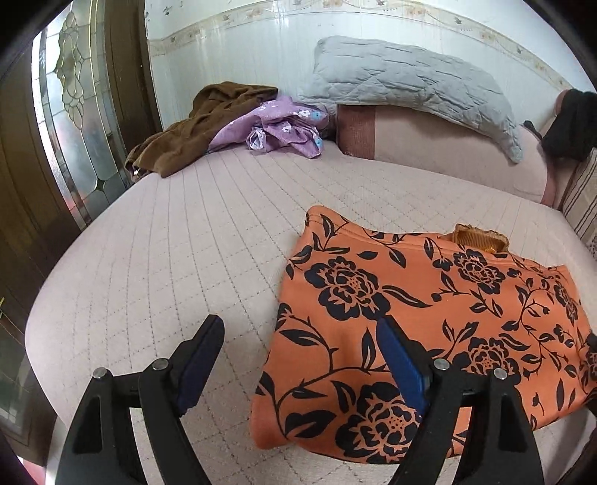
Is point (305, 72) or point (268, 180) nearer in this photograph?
point (268, 180)

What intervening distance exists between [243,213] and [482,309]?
12.76 inches

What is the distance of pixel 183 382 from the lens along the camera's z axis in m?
0.07

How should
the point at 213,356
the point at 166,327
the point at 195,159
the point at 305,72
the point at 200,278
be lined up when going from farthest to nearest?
1. the point at 305,72
2. the point at 195,159
3. the point at 200,278
4. the point at 166,327
5. the point at 213,356

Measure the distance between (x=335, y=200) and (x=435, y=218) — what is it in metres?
0.16

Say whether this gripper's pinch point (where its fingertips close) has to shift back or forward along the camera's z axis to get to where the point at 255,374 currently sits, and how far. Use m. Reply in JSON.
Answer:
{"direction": "forward", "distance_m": 0.034}

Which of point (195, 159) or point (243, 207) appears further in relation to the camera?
point (195, 159)

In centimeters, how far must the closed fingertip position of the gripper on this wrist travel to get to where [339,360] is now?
4.7

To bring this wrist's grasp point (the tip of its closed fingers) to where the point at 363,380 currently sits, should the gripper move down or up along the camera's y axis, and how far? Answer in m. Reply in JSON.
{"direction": "down", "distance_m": 0.048}

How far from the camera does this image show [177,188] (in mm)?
403

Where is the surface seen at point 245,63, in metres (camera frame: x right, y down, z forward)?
(-0.196, -0.723, 0.618)

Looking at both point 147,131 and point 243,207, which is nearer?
point 243,207

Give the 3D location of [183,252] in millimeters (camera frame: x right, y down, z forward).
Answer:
(-147, -5, 269)

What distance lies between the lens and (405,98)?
1.123 feet

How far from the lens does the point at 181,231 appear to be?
301 millimetres

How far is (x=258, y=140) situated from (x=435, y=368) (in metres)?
0.47

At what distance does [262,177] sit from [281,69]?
569 mm

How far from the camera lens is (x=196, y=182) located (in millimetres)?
409

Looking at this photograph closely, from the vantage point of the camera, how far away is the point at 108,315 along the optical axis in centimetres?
19.8

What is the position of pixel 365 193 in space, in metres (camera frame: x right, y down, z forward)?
(0.111, -0.104, 0.358)

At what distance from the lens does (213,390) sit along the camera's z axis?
0.15 meters

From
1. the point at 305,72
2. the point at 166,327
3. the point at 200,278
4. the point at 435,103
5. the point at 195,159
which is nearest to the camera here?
the point at 166,327

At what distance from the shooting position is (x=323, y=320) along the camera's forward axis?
167 mm

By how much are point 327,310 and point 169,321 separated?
15.5 centimetres

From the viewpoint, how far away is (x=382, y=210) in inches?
12.63

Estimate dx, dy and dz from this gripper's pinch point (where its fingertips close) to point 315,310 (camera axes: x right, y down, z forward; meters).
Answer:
(0.014, 0.007, 0.043)

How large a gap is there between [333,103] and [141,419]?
579 millimetres
